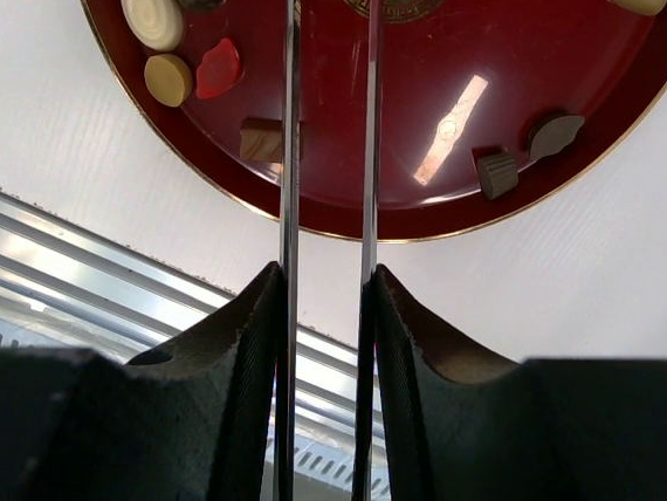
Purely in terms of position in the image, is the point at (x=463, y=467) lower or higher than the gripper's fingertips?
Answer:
Lower
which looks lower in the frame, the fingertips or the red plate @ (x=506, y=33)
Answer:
The fingertips
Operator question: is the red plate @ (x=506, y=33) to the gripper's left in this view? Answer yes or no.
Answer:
No
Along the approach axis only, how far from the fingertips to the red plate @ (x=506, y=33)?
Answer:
Approx. 14.7 centimeters
